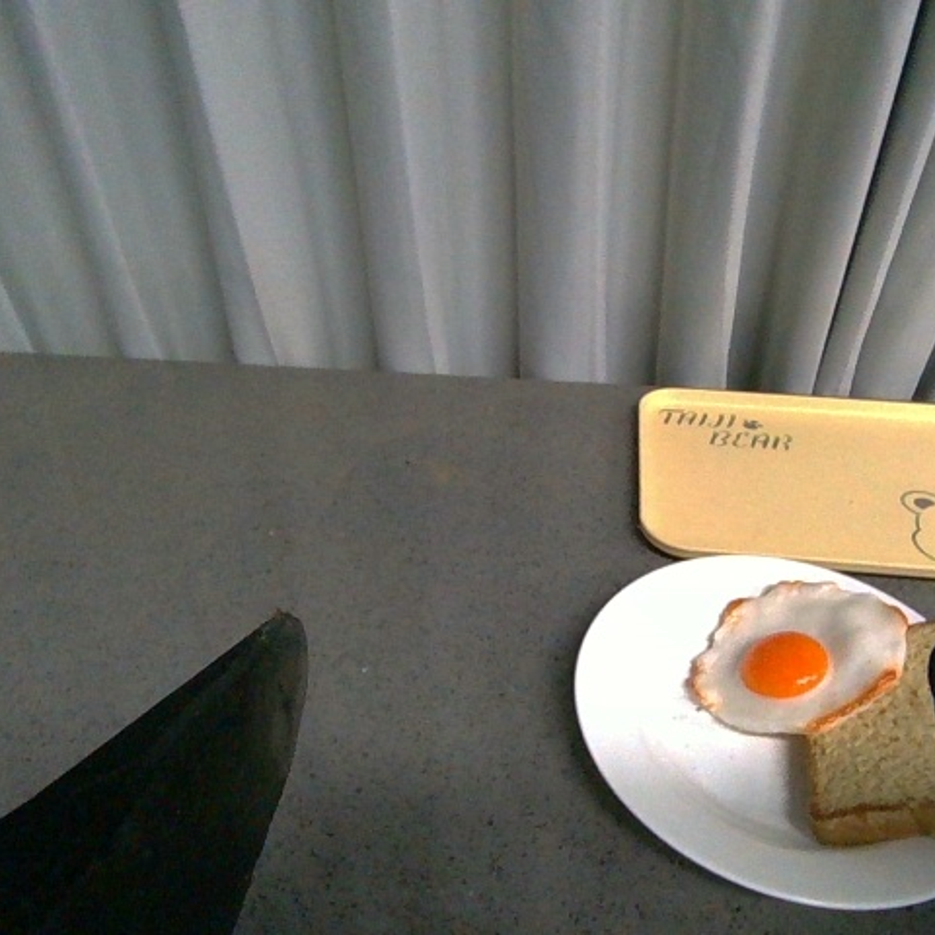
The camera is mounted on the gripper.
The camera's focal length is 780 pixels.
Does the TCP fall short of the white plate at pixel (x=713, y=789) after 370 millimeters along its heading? No.
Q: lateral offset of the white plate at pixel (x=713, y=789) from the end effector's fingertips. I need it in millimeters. 69 to the right
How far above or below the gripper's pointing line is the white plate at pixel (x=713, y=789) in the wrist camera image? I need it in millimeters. 227 down
